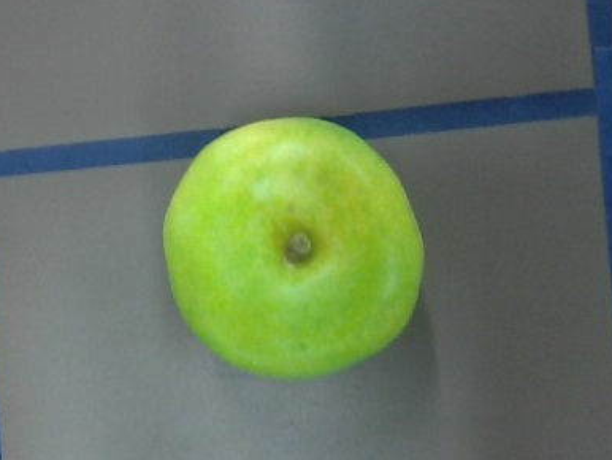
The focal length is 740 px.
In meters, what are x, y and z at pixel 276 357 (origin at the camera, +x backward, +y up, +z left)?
(-0.217, -0.038, 0.009)

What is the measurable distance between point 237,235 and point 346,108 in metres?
0.073

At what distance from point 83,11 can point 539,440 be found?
21.9cm

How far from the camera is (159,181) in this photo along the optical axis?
0.259 metres

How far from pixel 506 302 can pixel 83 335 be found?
0.148 meters

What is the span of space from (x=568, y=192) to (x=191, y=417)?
152 millimetres

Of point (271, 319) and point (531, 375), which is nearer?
point (271, 319)

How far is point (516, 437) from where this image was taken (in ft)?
0.831

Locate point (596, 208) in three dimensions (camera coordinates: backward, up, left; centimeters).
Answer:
(-25.7, 0.7, -9.9)

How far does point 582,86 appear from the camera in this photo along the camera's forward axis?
0.850 ft

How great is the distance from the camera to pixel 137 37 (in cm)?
26.1

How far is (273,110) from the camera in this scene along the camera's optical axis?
259 millimetres

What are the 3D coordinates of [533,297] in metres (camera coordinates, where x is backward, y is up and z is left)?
(-0.256, -0.023, -0.078)

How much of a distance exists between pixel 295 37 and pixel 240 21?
0.067 ft

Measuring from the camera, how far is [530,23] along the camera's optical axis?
260mm

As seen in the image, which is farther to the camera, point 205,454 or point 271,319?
point 205,454

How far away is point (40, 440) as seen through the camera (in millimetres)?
255

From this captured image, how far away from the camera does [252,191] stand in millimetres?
212

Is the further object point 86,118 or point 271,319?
point 86,118

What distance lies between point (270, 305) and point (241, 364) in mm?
24

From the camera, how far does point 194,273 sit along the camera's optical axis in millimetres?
218
